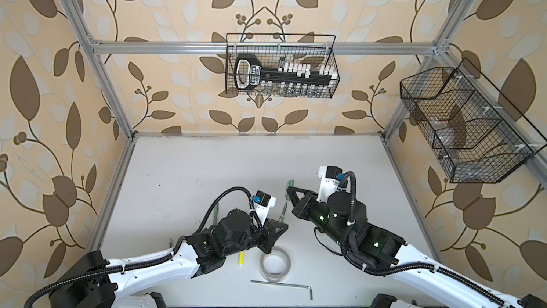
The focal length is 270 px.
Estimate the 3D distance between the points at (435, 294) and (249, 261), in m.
0.512
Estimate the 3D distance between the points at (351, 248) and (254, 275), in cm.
40.0
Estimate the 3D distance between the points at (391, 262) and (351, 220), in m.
0.103
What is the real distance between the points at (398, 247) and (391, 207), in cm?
53.6
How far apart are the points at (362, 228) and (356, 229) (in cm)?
3.2
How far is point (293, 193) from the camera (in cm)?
71.9
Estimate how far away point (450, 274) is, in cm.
46.3
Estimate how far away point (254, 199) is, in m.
0.661
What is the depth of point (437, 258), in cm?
91.8
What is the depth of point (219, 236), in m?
0.598
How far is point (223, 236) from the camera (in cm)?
58.2
